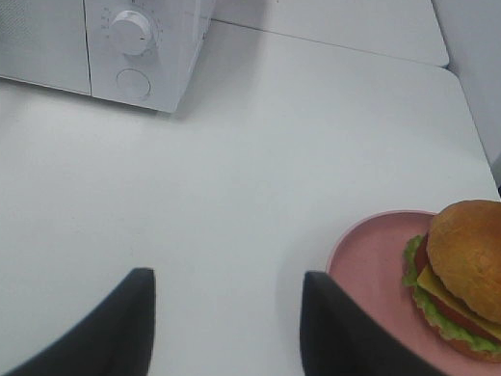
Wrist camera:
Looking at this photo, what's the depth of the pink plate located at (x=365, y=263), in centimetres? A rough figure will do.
Approx. 43 cm.

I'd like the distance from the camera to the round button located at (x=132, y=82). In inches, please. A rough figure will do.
Approx. 20 in.

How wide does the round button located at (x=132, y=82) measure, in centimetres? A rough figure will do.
Approx. 3 cm.

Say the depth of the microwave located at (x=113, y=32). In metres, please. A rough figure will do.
Approx. 0.44 m.

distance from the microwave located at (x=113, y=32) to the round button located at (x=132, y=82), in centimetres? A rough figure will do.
Approx. 7 cm.

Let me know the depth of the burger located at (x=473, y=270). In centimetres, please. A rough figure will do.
Approx. 36 cm.

